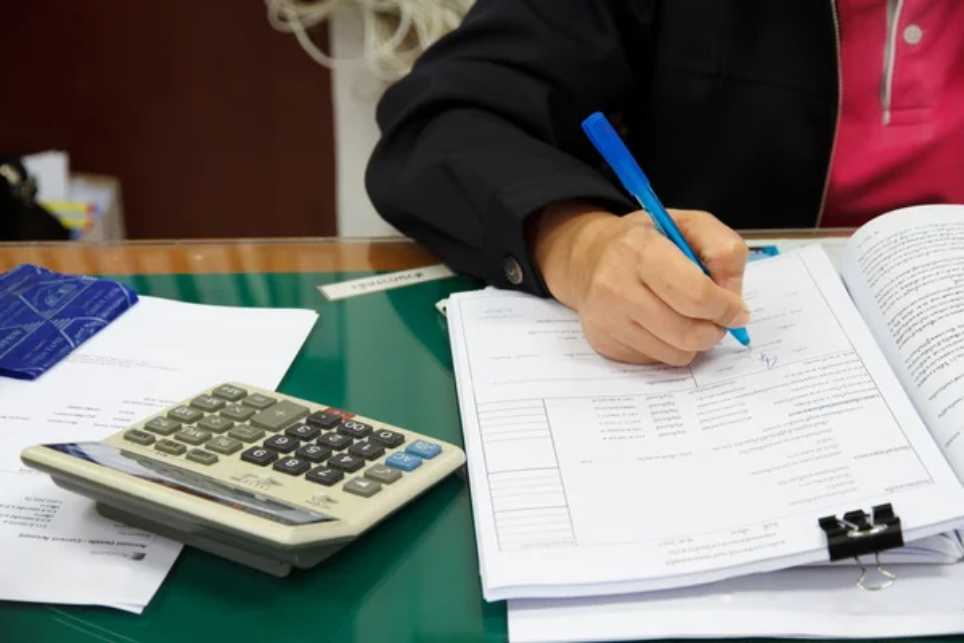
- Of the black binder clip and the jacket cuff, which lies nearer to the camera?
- the black binder clip
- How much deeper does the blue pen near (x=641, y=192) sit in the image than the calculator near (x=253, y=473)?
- about 116 mm
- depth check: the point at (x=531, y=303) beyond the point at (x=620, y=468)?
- yes
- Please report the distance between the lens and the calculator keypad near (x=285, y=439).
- about 730 mm
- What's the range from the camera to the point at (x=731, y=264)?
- about 795 mm
